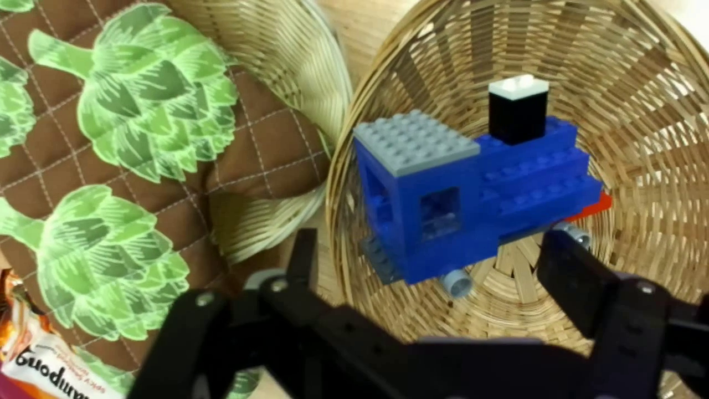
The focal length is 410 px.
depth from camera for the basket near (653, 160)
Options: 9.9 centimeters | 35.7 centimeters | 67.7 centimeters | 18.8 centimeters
18.8 centimeters
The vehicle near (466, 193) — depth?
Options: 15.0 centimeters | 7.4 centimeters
15.0 centimeters
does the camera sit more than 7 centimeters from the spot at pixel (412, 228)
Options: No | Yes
Yes
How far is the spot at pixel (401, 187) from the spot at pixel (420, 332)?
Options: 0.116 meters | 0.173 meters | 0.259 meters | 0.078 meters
0.116 meters
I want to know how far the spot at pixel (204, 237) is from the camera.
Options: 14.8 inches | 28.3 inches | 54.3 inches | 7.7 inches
7.7 inches
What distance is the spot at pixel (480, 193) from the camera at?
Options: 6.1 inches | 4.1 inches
6.1 inches
